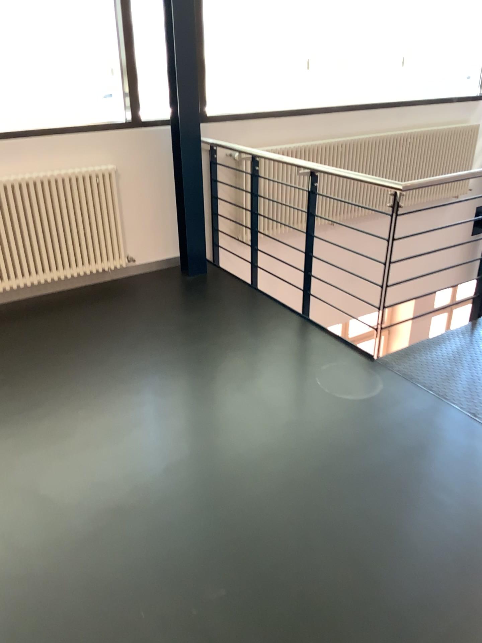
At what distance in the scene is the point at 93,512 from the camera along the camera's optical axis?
2.02 metres

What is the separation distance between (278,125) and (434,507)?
353cm

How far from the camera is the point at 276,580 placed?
1.75m

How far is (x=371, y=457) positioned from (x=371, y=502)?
266 millimetres

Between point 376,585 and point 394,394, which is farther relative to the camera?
point 394,394

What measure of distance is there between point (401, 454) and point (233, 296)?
1.84 meters

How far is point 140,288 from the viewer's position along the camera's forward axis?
391 cm

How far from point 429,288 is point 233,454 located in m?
1.68

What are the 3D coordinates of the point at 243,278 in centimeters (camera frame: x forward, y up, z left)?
(412, 28, -3)

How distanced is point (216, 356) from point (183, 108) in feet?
6.18

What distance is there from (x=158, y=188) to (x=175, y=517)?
2754mm

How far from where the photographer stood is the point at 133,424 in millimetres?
2492

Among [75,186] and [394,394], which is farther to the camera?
[75,186]

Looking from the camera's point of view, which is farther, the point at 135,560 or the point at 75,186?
the point at 75,186

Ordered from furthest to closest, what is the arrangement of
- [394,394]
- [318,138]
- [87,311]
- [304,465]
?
[318,138]
[87,311]
[394,394]
[304,465]

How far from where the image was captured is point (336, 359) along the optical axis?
3.05 metres

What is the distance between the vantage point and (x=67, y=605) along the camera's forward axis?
1666 mm

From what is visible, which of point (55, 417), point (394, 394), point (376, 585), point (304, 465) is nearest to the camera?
point (376, 585)

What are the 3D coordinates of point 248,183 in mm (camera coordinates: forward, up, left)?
(3781, 931, -61)

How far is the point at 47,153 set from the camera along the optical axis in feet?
11.6

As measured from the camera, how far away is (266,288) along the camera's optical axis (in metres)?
3.99

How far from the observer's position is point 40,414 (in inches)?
101

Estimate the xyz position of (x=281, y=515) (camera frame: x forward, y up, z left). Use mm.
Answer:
(1989, -748, -154)
